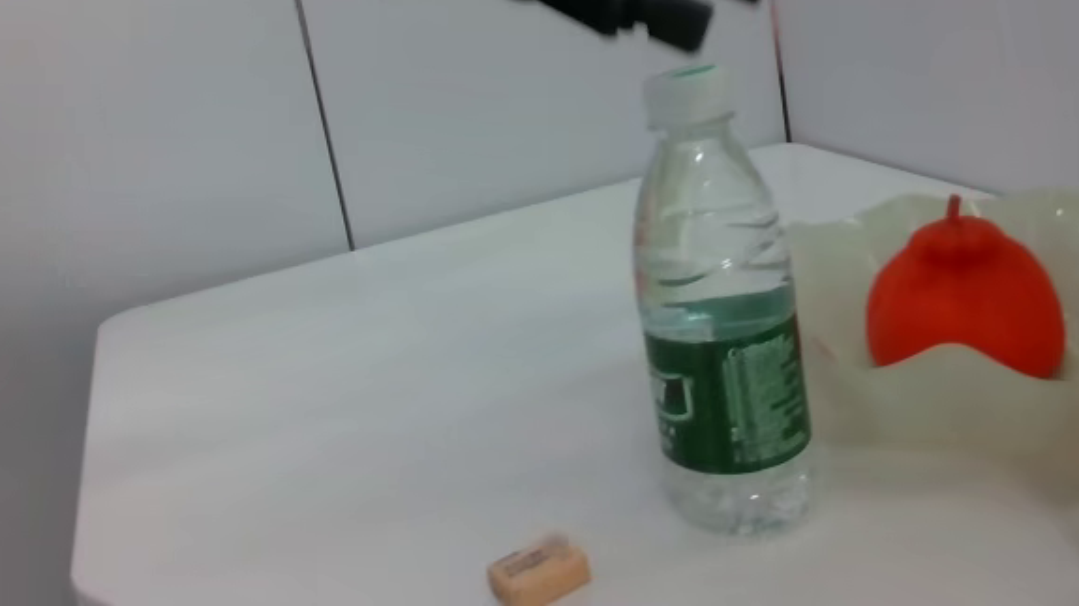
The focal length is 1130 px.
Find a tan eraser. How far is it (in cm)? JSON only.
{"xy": [548, 569], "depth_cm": 41.9}
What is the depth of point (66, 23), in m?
0.836
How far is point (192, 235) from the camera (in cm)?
88.7
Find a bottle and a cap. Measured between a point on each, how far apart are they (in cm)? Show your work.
Bottle: pixel (710, 248), depth ≈ 41.2 cm
Cap: pixel (682, 98), depth ≈ 40.8 cm
Difference across the image ≈ 5.5 cm
Depth difference = 41.2 − 40.8 = 0.4 cm
Total distance = √(difference across the image² + depth difference²) = √(5.5² + 0.4²) = 5.5 cm
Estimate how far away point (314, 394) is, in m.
0.641
